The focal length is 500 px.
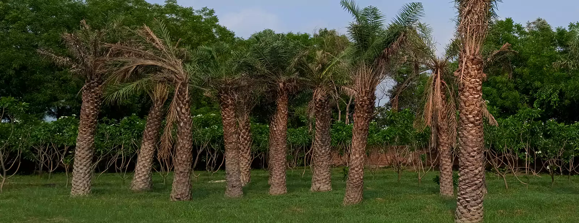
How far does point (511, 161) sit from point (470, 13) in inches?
640

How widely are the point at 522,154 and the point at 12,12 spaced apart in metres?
22.6

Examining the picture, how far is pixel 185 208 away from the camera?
431 inches

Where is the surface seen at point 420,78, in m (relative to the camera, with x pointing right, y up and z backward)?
(6.03, 1.50, -23.17)

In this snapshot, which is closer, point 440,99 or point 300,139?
point 440,99

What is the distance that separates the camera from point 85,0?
27.2 m

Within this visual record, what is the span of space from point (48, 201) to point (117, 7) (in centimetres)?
1750

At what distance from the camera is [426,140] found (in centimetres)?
1933

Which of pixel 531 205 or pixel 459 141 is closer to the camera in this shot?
pixel 459 141

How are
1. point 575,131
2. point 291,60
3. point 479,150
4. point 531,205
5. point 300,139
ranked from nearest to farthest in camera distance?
point 479,150 → point 531,205 → point 291,60 → point 575,131 → point 300,139

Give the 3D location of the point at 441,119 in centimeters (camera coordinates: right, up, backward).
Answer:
(390, -20, -1290)

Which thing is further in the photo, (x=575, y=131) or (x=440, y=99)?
(x=575, y=131)

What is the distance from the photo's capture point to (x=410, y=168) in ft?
79.4

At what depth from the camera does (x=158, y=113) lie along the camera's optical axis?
1488cm

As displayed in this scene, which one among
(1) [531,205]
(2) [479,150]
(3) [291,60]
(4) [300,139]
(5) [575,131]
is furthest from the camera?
(4) [300,139]

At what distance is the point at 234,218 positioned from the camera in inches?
388

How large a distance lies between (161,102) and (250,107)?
295cm

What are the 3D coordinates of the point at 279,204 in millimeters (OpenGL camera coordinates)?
(-243, -2183, -11852)

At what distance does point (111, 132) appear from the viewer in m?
18.9

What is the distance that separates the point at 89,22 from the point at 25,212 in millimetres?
14139

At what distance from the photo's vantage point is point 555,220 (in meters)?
9.19

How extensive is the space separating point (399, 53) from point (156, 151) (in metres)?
11.7

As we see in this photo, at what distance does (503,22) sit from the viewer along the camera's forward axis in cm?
2534
